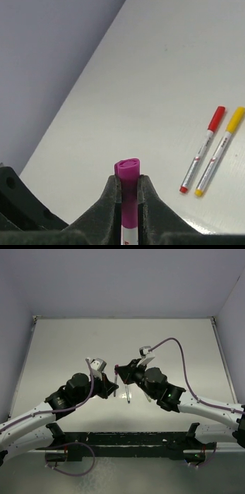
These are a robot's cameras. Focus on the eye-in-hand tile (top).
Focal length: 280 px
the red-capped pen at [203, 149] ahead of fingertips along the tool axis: 17 cm
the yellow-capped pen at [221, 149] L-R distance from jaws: Right by 13 cm
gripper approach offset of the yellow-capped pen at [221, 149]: 16 cm
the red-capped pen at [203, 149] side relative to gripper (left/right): Right
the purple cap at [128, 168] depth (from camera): 14 cm
